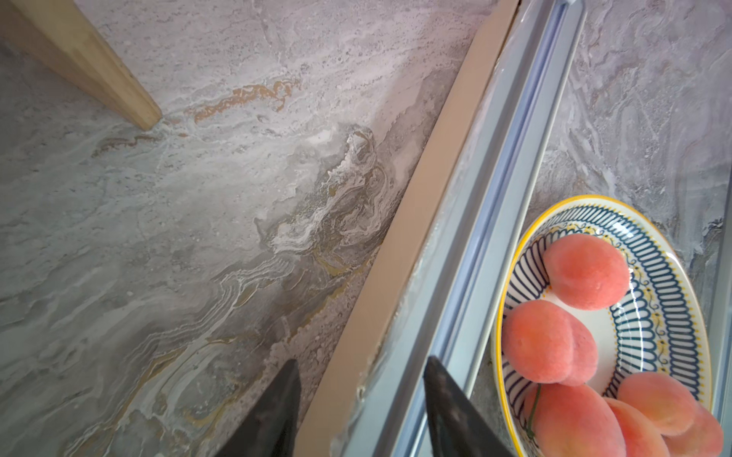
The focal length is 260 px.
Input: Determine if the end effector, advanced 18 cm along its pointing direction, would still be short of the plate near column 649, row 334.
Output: no
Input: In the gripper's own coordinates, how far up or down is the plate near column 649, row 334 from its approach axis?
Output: down: 9.2 cm
